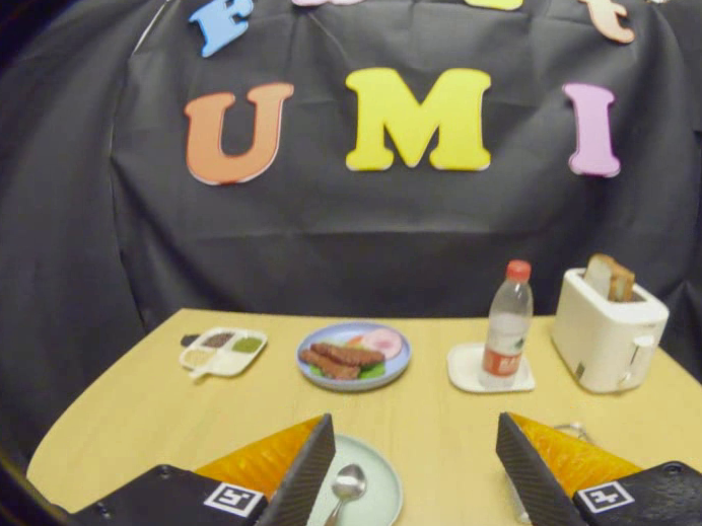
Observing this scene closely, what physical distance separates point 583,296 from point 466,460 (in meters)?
0.34

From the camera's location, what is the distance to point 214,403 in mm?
463

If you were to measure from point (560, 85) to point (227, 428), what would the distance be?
1.11 m

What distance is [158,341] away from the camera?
66.4 cm

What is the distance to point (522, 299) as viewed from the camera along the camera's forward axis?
0.38m

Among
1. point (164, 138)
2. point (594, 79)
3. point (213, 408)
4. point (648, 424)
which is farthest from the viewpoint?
point (164, 138)

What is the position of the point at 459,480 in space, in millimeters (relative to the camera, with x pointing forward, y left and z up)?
(282, -110, -292)

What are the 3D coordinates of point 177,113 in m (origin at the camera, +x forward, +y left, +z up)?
(0.772, 0.551, 0.509)

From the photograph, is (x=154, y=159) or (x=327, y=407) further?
(x=154, y=159)

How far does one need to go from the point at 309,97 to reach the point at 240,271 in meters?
0.55

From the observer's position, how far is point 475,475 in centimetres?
28.4

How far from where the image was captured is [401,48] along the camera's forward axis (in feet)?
2.15

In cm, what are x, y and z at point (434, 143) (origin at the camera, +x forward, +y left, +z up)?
(71.3, -18.6, 33.0)

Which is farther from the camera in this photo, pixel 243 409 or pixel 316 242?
pixel 316 242

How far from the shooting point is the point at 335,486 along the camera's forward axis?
0.941 feet

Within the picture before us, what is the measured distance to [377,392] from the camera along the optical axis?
47.7 cm

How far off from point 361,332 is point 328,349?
11.1cm

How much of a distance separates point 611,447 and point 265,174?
3.077 feet

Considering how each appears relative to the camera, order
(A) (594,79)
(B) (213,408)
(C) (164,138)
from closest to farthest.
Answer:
(B) (213,408)
(A) (594,79)
(C) (164,138)

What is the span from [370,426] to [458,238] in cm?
53.3

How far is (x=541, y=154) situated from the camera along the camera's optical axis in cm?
65.7

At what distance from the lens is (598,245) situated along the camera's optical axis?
68.1 cm

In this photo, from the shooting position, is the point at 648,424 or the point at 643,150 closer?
the point at 648,424
